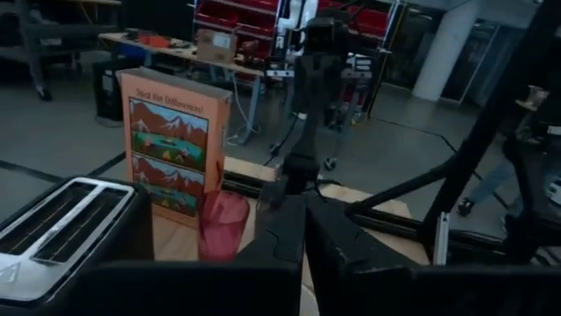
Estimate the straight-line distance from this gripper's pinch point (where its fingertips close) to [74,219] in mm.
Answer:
373

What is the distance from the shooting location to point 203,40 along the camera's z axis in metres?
2.722

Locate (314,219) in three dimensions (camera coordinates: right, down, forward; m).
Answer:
(0.010, 0.018, 0.088)

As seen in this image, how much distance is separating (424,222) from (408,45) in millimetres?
5346

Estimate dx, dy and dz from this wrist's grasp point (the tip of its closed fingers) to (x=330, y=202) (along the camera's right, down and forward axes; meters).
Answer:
(0.114, 0.089, 0.630)

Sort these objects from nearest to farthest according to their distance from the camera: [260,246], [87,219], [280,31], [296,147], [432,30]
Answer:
[260,246]
[87,219]
[296,147]
[280,31]
[432,30]

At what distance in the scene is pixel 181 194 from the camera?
23.57 inches

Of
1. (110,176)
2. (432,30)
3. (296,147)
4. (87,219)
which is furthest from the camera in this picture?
(432,30)

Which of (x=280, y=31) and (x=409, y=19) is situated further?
(x=409, y=19)

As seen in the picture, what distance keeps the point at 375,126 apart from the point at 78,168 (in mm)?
3790

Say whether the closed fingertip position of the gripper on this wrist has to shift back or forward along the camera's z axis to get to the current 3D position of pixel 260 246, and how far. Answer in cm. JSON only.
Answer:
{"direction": "back", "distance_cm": 4.3}

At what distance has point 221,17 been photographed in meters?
4.274

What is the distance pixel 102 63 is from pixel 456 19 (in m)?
5.362

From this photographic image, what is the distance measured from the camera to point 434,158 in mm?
3707

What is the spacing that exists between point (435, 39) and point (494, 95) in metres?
5.398

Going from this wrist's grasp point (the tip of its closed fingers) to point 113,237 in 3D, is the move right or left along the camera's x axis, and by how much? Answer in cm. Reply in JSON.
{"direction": "left", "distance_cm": 22.3}

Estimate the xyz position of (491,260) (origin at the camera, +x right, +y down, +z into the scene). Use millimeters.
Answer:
(555, 264, 746)

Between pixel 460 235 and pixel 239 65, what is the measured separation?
2502 mm

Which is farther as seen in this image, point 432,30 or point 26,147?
point 432,30

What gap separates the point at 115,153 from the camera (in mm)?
2387

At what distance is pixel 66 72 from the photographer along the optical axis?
3.716 meters

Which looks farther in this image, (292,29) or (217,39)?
(217,39)

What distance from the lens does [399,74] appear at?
5.410 metres

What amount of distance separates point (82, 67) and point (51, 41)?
64.8cm

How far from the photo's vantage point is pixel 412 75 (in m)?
5.376

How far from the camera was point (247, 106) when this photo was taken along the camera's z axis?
148.13 inches

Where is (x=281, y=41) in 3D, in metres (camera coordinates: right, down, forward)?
(-0.006, -1.114, 2.651)
